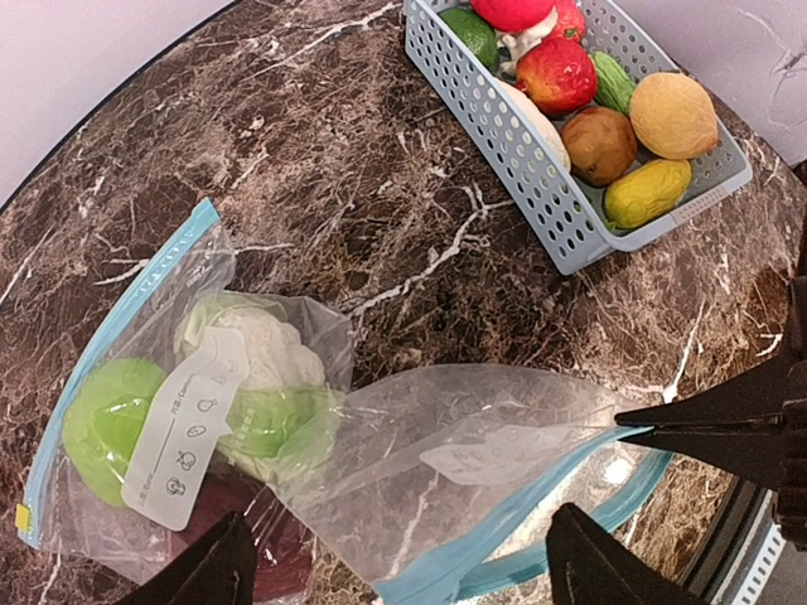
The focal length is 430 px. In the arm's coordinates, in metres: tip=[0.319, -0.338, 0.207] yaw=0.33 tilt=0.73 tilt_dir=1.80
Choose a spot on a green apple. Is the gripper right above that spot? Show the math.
Green apple: at (107, 409)
Spot straight below the gripper: (377, 472)
Gap right in the image ≈ -0.130 m
Gap up in the image ≈ 0.030 m
Image right, in the arm's axes = (cos(yaw), sin(yaw)) = (cos(0.33), sin(0.33)) = (0.946, 0.324)
Image up, in the arm's axes = (-sin(yaw), cos(yaw)) = (-0.324, 0.946)
Move = gap right * image right + gap up * image up = -0.130 * (0.946, 0.324) + 0.030 * (-0.324, 0.946) = (-0.133, -0.014) m
New position = tip + move = (0.319, -0.338) + (-0.133, -0.014) = (0.186, -0.352) m
Length of the move = sqrt((-0.133)^2 + (-0.014)^2) = 0.134 m
Lined up (within 0.02 m)? 0.134 >= 0.02, so no
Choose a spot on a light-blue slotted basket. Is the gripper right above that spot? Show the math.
Light-blue slotted basket: at (506, 139)
Spot straight below the gripper: (377, 472)
Gap right in the image ≈ 0.094 m
Gap up in the image ≈ 0.228 m
Image right, in the arm's axes = (cos(yaw), sin(yaw)) = (cos(0.33), sin(0.33)) = (0.946, 0.324)
Image up, in the arm's axes = (-sin(yaw), cos(yaw)) = (-0.324, 0.946)
Move = gap right * image right + gap up * image up = 0.094 * (0.946, 0.324) + 0.228 * (-0.324, 0.946) = (0.015, 0.246) m
New position = tip + move = (0.319, -0.338) + (0.015, 0.246) = (0.334, -0.092) m
Length of the move = sqrt(0.015^2 + 0.246^2) = 0.246 m
Lined up (within 0.02 m)? 0.246 >= 0.02, so no
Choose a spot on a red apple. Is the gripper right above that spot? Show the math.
Red apple: at (555, 73)
Spot straight below the gripper: (377, 472)
Gap right in the image ≈ 0.145 m
Gap up in the image ≈ 0.297 m
Image right, in the arm's axes = (cos(yaw), sin(yaw)) = (cos(0.33), sin(0.33)) = (0.946, 0.324)
Image up, in the arm's axes = (-sin(yaw), cos(yaw)) = (-0.324, 0.946)
Move = gap right * image right + gap up * image up = 0.145 * (0.946, 0.324) + 0.297 * (-0.324, 0.946) = (0.041, 0.328) m
New position = tip + move = (0.319, -0.338) + (0.041, 0.328) = (0.360, -0.010) m
Length of the move = sqrt(0.041^2 + 0.328^2) = 0.331 m
Lined up (within 0.02 m)? 0.331 >= 0.02, so no
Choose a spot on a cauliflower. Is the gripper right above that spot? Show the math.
Cauliflower: at (271, 340)
Spot straight below the gripper: (377, 472)
Gap right in the image ≈ -0.054 m
Gap up in the image ≈ 0.070 m
Image right, in the arm's axes = (cos(yaw), sin(yaw)) = (cos(0.33), sin(0.33)) = (0.946, 0.324)
Image up, in the arm's axes = (-sin(yaw), cos(yaw)) = (-0.324, 0.946)
Move = gap right * image right + gap up * image up = -0.054 * (0.946, 0.324) + 0.070 * (-0.324, 0.946) = (-0.074, 0.049) m
New position = tip + move = (0.319, -0.338) + (-0.074, 0.049) = (0.245, -0.289) m
Length of the move = sqrt((-0.074)^2 + 0.049^2) = 0.089 m
Lined up (within 0.02 m)? 0.089 >= 0.02, so no
